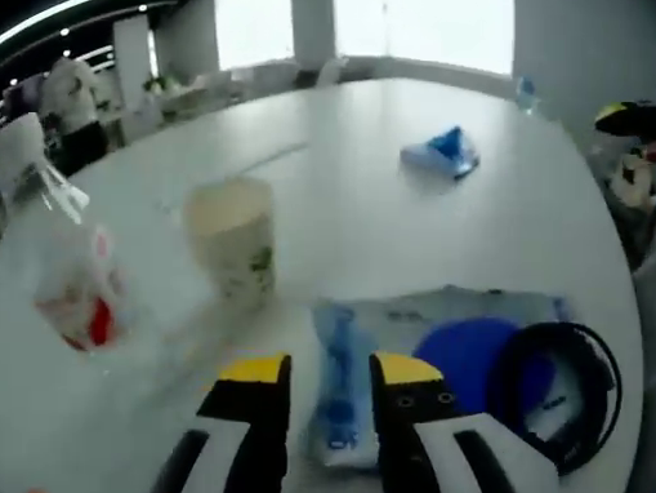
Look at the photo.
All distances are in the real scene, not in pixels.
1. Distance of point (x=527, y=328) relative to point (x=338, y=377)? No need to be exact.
approx. 133 mm
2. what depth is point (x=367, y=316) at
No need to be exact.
approx. 175 mm
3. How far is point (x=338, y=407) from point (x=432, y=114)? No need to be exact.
approx. 811 mm
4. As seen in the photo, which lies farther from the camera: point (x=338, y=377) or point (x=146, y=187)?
point (x=146, y=187)
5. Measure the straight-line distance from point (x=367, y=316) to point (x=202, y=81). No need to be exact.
approx. 3261 mm
